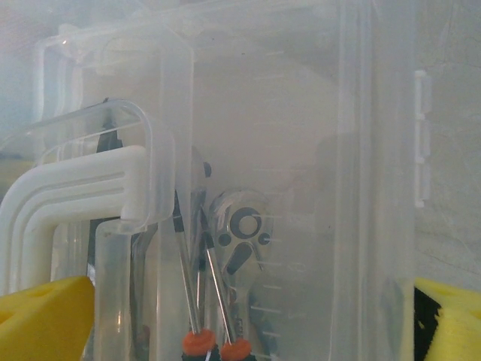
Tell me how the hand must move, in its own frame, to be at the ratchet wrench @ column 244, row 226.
0.1 in right, 1.0 in down, 2.9 in forward
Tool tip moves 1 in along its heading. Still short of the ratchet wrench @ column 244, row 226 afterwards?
yes
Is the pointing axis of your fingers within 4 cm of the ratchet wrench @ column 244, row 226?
yes
